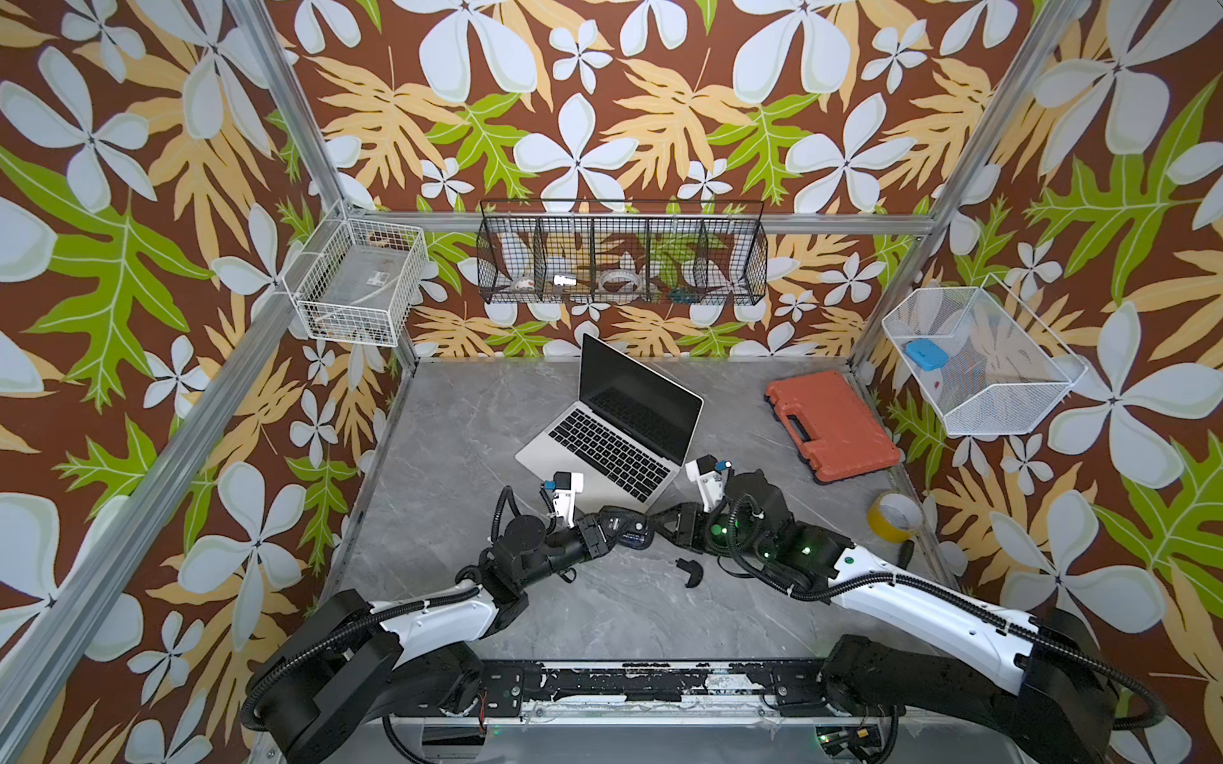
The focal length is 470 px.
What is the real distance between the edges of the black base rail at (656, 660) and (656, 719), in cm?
8.3
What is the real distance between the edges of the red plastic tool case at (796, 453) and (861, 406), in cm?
19.8
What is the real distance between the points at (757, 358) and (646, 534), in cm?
69.7
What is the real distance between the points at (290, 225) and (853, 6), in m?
0.958
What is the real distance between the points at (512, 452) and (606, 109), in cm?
69.2
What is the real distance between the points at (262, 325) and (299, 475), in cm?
27.0
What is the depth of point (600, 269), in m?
1.023
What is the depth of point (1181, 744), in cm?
53.6
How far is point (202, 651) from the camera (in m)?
0.621
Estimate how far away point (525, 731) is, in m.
0.727
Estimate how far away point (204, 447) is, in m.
0.588
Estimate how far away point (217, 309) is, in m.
0.647
